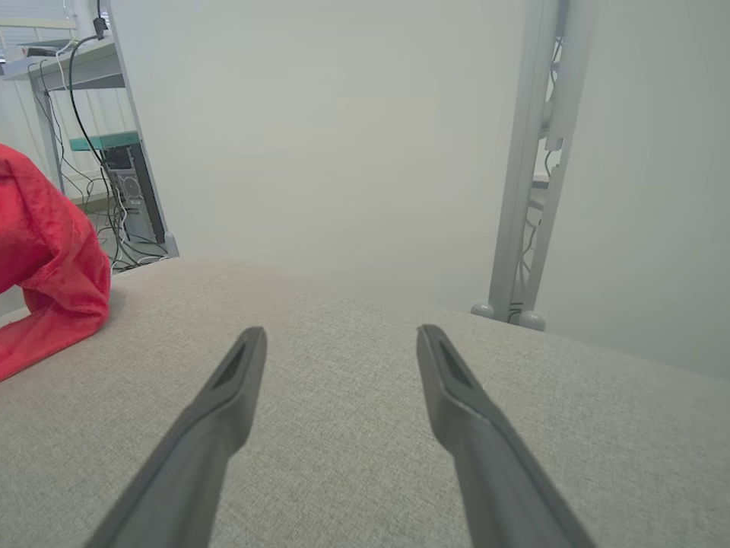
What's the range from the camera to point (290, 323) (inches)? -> 14 in
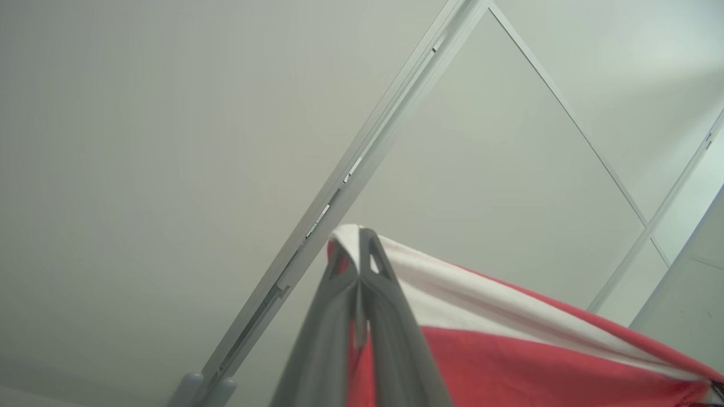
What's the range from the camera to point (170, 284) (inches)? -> 21 in
